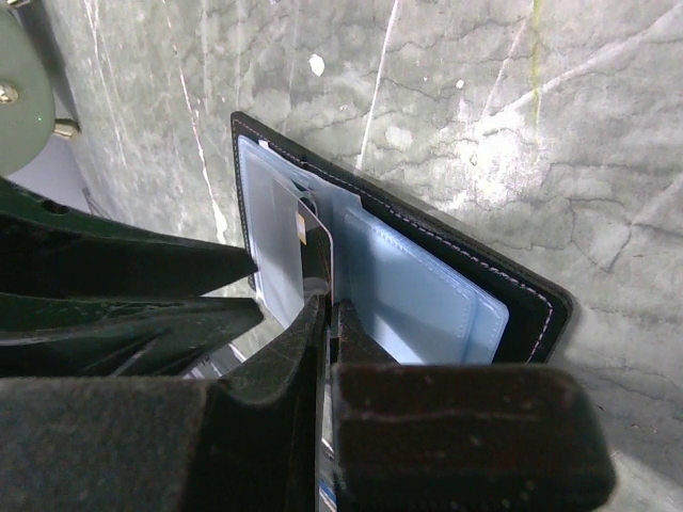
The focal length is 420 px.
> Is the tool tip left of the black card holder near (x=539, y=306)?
yes
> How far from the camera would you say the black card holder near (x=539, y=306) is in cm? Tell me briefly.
Roughly 10.1 centimetres from the viewpoint.
